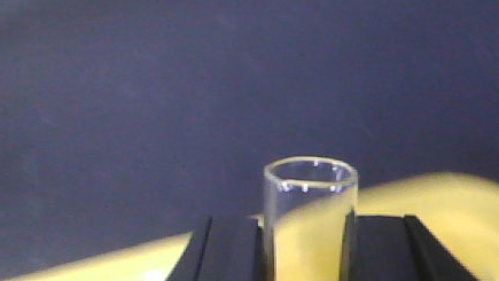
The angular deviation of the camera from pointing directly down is 43 degrees.
